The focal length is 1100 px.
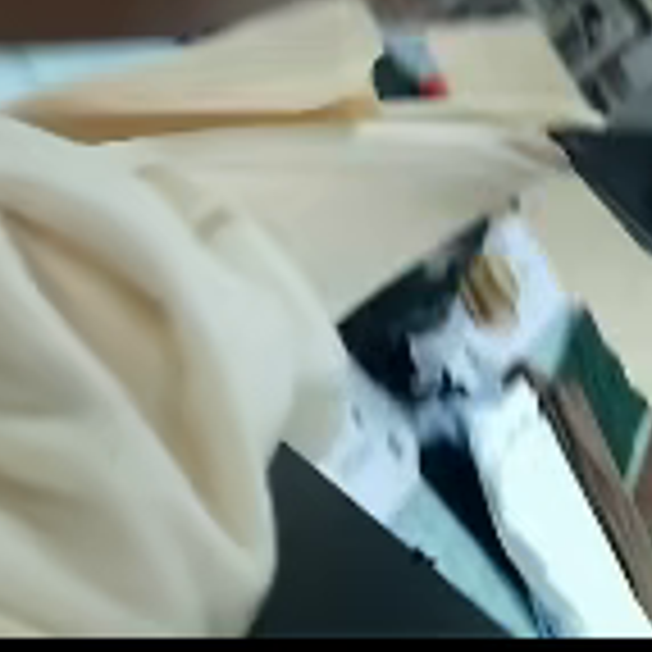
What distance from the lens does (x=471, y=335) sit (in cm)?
145.8

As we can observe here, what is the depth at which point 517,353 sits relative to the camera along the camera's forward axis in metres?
1.55

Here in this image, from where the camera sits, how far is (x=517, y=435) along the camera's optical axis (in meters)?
1.36

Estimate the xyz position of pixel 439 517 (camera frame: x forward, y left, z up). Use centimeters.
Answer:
(119.8, -12.0, -20.4)

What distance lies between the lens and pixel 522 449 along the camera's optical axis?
1348mm

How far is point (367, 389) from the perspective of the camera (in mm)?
1182

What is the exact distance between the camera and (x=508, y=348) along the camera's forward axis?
1534mm

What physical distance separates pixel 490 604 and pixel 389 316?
12.64 inches

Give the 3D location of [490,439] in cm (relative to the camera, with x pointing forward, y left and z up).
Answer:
(131.3, -19.0, -13.3)

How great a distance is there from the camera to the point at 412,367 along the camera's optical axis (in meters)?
1.28

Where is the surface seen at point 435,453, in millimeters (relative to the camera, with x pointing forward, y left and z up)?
(1242, -120, -141)

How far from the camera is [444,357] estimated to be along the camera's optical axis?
1360 millimetres

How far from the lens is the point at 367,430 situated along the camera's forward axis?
114.4 cm
